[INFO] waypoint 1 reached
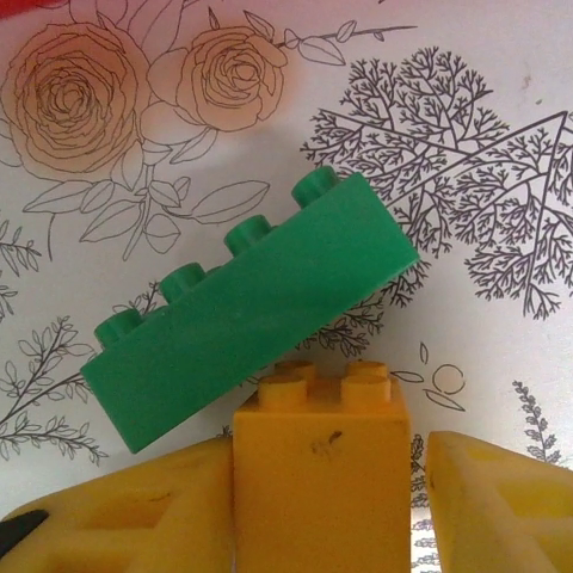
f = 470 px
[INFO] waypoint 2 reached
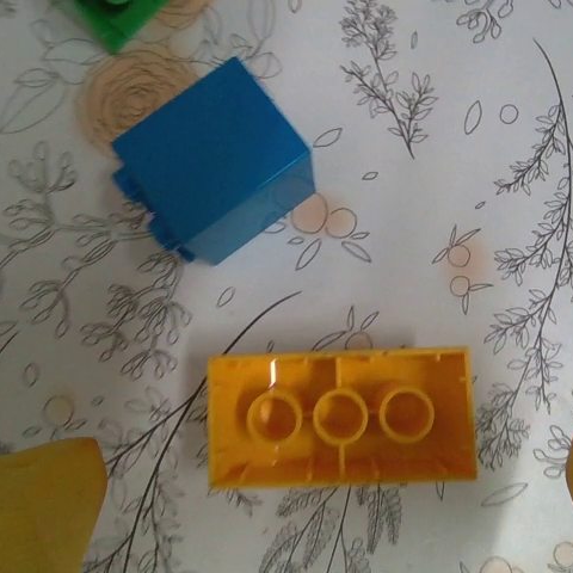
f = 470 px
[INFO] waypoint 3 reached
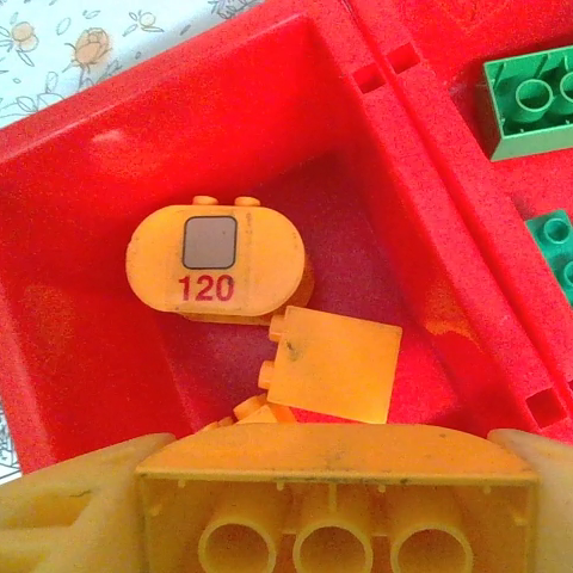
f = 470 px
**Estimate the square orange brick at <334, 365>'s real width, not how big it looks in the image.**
3.8 centimetres

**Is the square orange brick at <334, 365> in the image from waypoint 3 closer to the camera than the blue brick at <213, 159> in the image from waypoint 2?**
no

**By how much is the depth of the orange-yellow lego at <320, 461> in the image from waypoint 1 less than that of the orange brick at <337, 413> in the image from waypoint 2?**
3.5 centimetres

